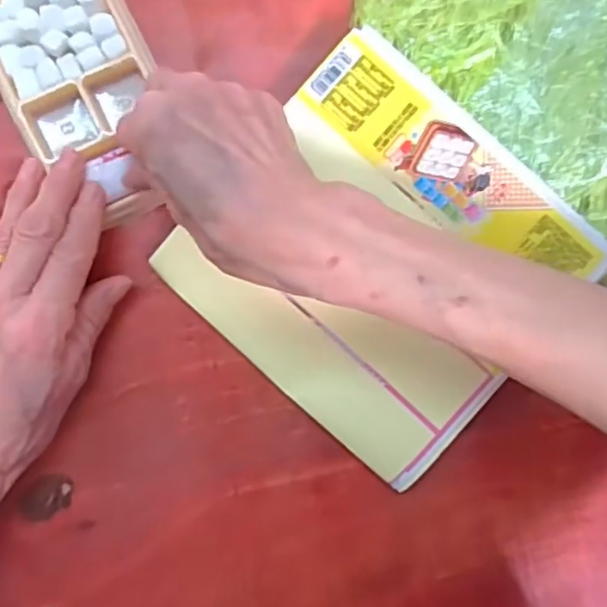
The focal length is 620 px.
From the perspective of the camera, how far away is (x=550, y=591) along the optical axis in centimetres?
33.6

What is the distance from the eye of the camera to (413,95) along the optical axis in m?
0.308

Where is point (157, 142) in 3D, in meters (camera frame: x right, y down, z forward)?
(-0.057, -0.064, 0.243)

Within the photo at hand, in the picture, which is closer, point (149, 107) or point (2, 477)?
point (149, 107)

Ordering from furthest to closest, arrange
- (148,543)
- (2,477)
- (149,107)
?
(148,543) → (2,477) → (149,107)

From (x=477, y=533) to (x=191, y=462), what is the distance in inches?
6.14

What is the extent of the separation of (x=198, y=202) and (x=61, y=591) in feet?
0.703

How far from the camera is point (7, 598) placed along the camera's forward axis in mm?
319

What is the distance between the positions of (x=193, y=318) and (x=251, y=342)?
33mm

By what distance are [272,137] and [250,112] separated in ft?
0.047

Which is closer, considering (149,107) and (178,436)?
(149,107)

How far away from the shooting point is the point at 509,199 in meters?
0.305

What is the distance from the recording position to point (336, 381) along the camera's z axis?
0.321 metres

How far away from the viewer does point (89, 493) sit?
32.5 cm

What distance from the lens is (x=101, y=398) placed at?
1.065 ft

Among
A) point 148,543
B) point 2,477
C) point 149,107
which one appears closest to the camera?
point 149,107

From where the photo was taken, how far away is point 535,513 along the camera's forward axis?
0.335 m

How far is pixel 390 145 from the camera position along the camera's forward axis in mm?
311

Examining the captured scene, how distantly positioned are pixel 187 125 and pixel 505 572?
27.7 centimetres

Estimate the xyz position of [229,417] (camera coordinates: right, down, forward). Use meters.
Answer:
(-0.038, 0.059, 0.327)

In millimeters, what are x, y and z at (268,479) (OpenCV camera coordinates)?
(-18, 90, 326)

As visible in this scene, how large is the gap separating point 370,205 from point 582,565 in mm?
236

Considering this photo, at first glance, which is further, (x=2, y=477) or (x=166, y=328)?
(x=166, y=328)
